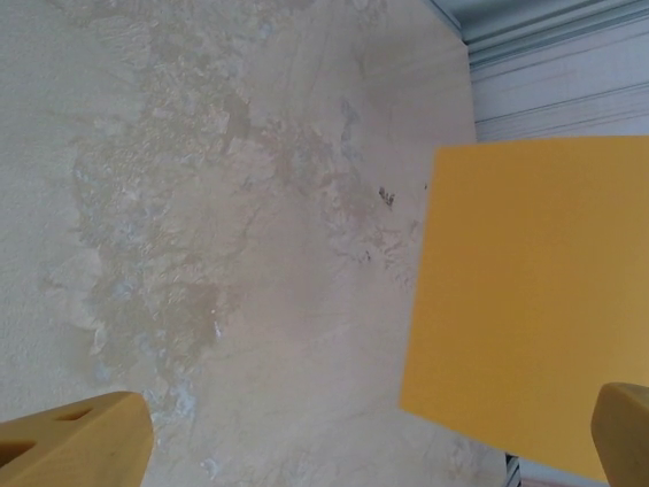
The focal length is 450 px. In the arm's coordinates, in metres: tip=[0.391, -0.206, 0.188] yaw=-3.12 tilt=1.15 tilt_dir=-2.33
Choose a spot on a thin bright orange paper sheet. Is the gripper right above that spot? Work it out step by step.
Thin bright orange paper sheet: pixel (578, 260)
Going straight down, the gripper lands at: (15, 378)
Error right in the image ≈ 0.179 m
Error up in the image ≈ 0.062 m
Image right, in the arm's axes = (cos(yaw), sin(yaw)) = (cos(-3.12), sin(-3.12)) = (-1.000, -0.022)
Image up, in the arm's axes = (-sin(yaw), cos(yaw)) = (0.022, -1.000)
Move = error right × image right + error up × image up = 0.179 × (-1.000, -0.022) + 0.062 × (0.022, -1.000) = (-0.178, -0.066) m
New position = tip + move = (0.391, -0.206) + (-0.178, -0.066) = (0.213, -0.272) m
Length of the move = √((-0.178)² + (-0.066)²) = 0.190 m
Lined up (within 0.02 m)? 0.190 ≥ 0.02, so no
